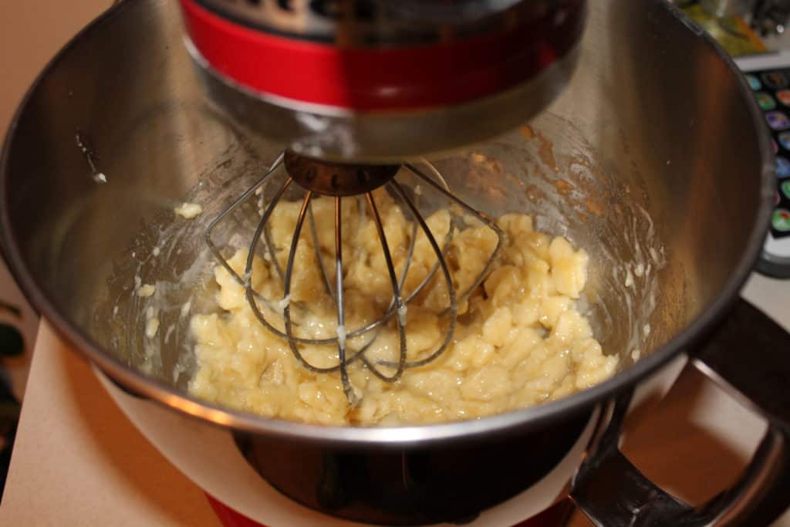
Tell me the actual length of the mashed banana @ (x=457, y=384).
(A) 8.2 cm
(B) 15.0 cm
(C) 4.5 cm
(D) 27.4 cm
Answer: (B) 15.0 cm
Compute the norm of the vector from the mashed banana @ (x=457, y=384) to the wire whisk attachment @ (x=357, y=258).
(A) 21.7 cm
(B) 14.9 cm
(C) 7.1 cm
(D) 10.3 cm
Answer: (C) 7.1 cm
How long is the black plastic mixer part @ (x=337, y=175) physically?
(A) 6.2 cm
(B) 3.2 cm
Answer: (B) 3.2 cm
How far does the wire whisk attachment @ (x=357, y=258) lie from the point of view of this shot?
(A) 24.4 cm
(B) 46.9 cm
Answer: (B) 46.9 cm
The wire whisk attachment @ (x=357, y=258) less wide than 30 cm?
(A) Yes
(B) No
Answer: (A) Yes
Between the mashed banana @ (x=457, y=384) and the black plastic mixer part @ (x=337, y=175), which is at greater depth?
(A) the mashed banana
(B) the black plastic mixer part
Answer: (A) the mashed banana
